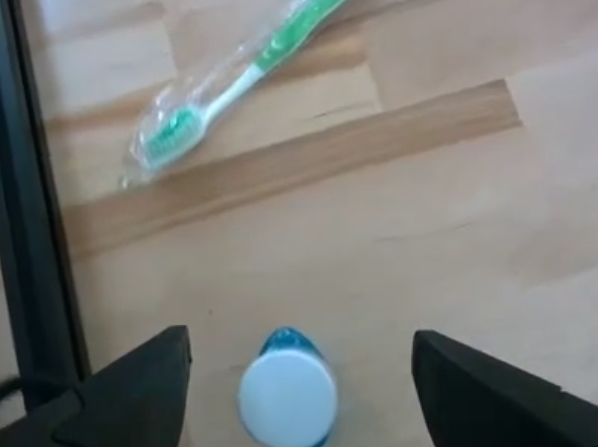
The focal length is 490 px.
Find: distance between gripper tips and the white cap near (288, 384). Answer in inches. Answer: 0.3
How far are you from the toothbrush near (181, 133)? Measure from the fingertips. Answer in inches. Answer: 4.9
